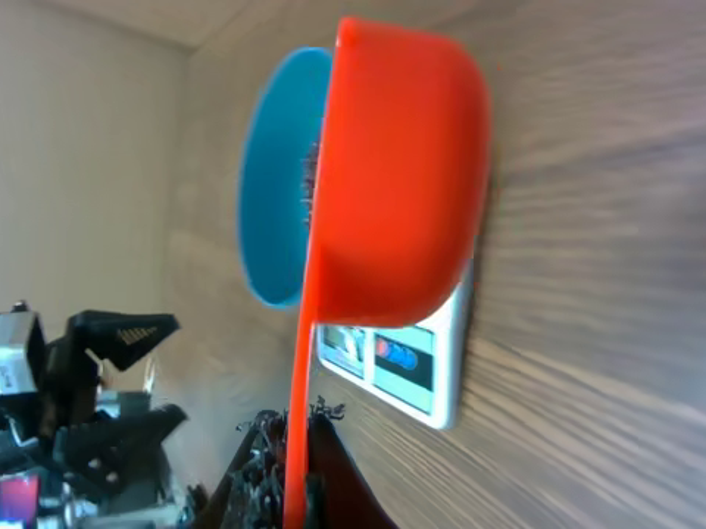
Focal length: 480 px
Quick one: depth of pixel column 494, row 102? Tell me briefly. From where the picture was taken, pixel column 494, row 102 is about 30.5 centimetres away.
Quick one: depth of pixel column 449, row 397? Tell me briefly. From where the picture was taken, pixel column 449, row 397 is about 29.6 centimetres away.
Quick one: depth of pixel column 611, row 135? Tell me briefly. From where the picture was taken, pixel column 611, row 135 is about 24.4 centimetres away.
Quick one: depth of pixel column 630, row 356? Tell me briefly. From where the picture was taken, pixel column 630, row 356 is about 22.8 centimetres away.
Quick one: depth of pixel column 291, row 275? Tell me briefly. From where the picture was taken, pixel column 291, row 275 is about 35.4 centimetres away.
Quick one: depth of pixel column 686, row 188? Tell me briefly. From where the picture was taken, pixel column 686, row 188 is about 21.6 centimetres away.
